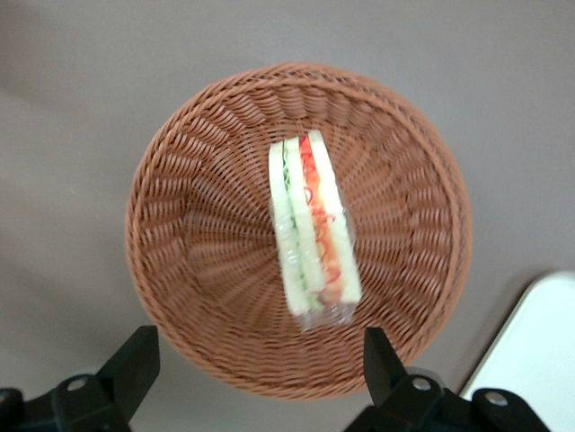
the point at (109, 66) depth estimate (millimetres) ... 325
the point at (451, 231) distance from lens (millimetres) ... 285
3D dist the point at (183, 283) to the point at (559, 299) (millimetres) ... 372
measured depth of the point at (112, 113) (millimetres) ... 334
the point at (451, 231) ↔ the point at (112, 113) distance (millimetres) ... 327
depth reading for the point at (559, 299) (millimetres) ... 344
the point at (459, 321) depth (millimetres) ... 356
the point at (93, 225) distance from viewpoint (millimetres) ... 356
